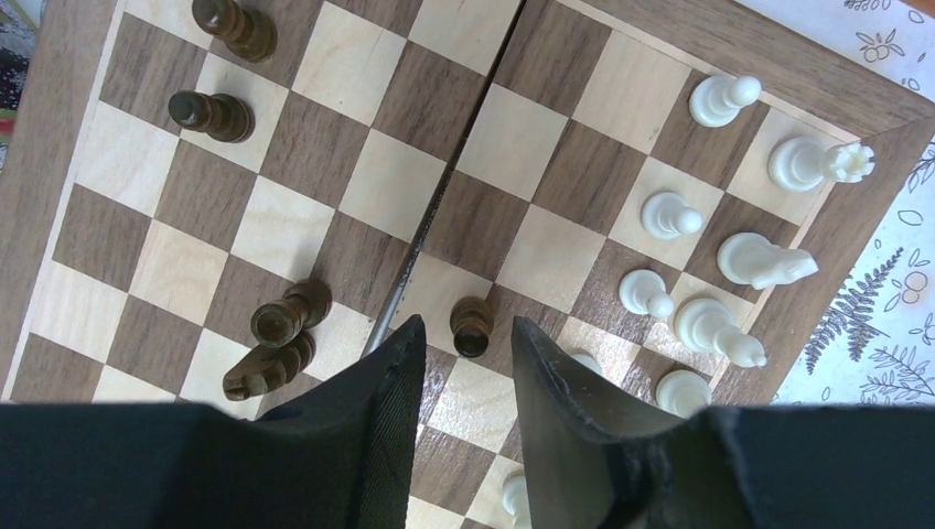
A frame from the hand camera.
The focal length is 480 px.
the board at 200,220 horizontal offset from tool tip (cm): left by 9.5
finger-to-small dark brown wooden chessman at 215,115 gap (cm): 10.0
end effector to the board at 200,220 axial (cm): 3.9
